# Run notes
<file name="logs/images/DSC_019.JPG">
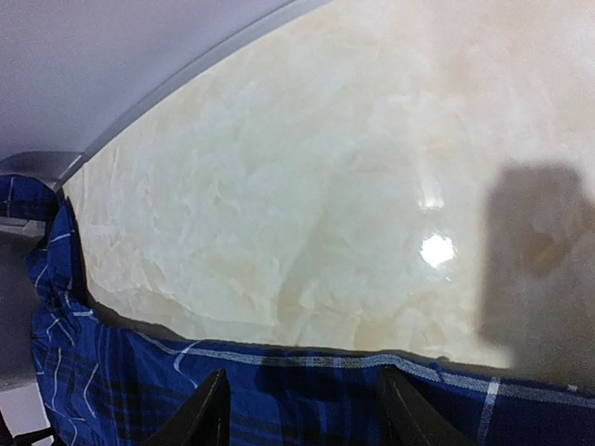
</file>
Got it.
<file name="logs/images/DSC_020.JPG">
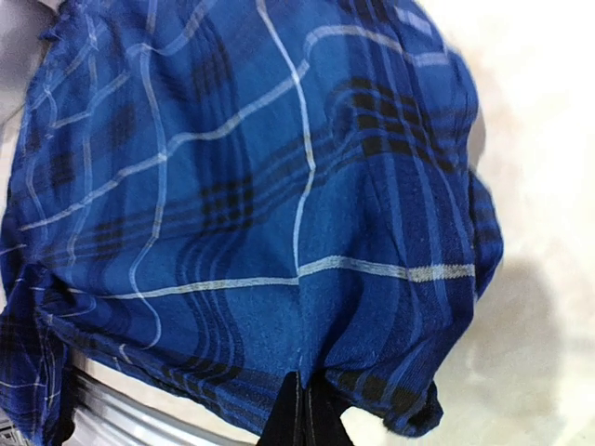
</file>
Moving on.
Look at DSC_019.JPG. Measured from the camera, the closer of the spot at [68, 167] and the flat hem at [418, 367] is the flat hem at [418, 367].
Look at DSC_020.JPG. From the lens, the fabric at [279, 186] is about 170 millimeters away.
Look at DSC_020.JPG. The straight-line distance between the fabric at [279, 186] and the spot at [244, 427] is 127 millimeters.
